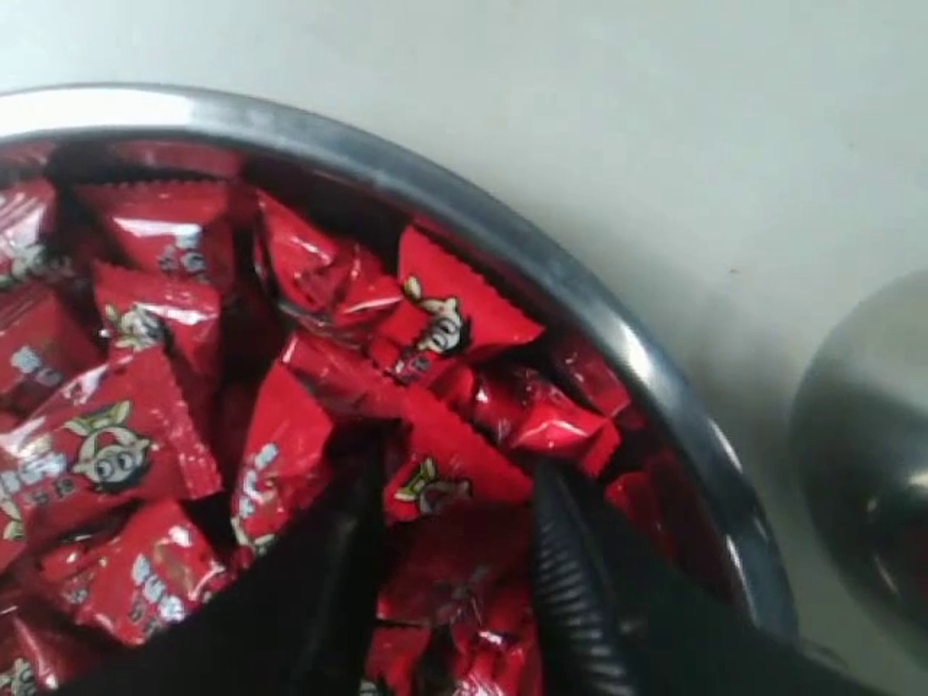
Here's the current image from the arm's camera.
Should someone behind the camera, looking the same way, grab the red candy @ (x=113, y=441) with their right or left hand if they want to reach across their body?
right
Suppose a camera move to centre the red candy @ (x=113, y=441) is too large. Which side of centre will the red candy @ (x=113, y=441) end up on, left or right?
right
